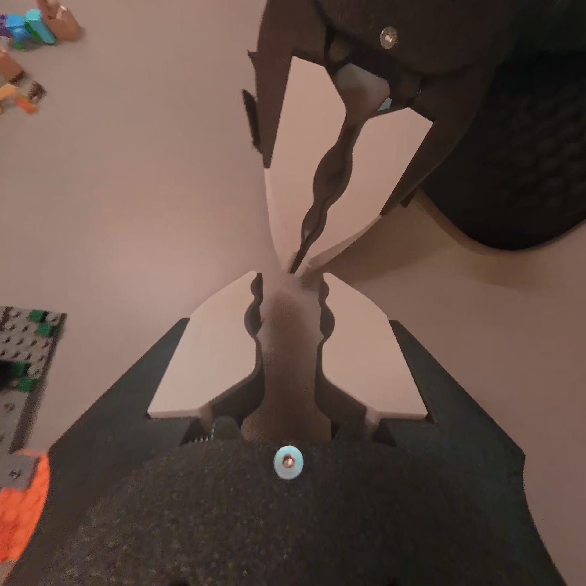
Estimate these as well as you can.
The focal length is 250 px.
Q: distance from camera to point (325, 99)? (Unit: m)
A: Maybe 0.099 metres.
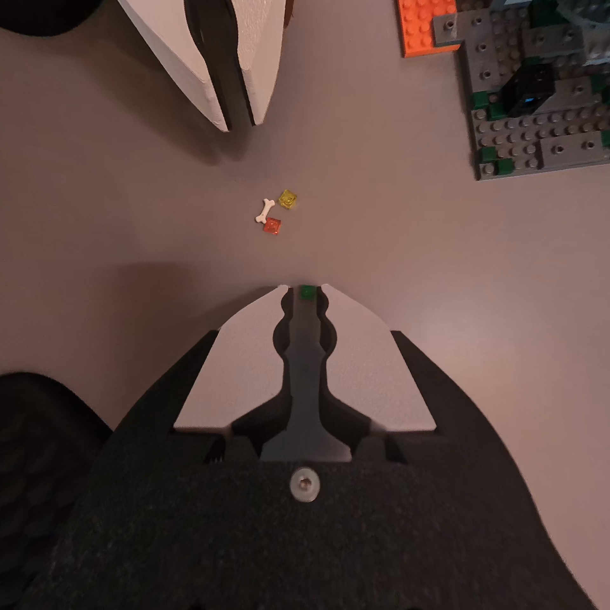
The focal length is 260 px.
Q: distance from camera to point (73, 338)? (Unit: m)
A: Maybe 0.154 metres.
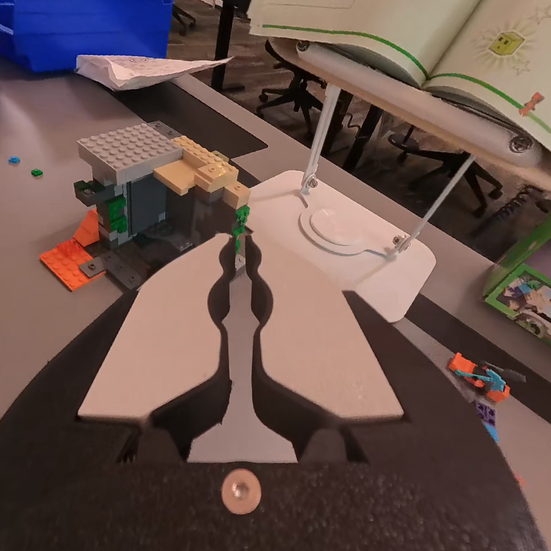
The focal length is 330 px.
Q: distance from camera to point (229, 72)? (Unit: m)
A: Maybe 2.788 metres.
